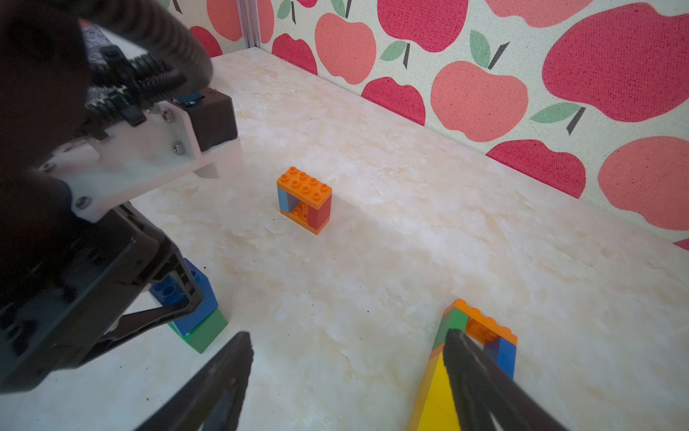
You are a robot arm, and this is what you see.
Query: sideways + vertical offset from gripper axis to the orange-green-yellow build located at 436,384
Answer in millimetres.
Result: right 77 mm, down 133 mm
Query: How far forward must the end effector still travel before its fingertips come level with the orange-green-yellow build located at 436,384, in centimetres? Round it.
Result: approx. 6 cm
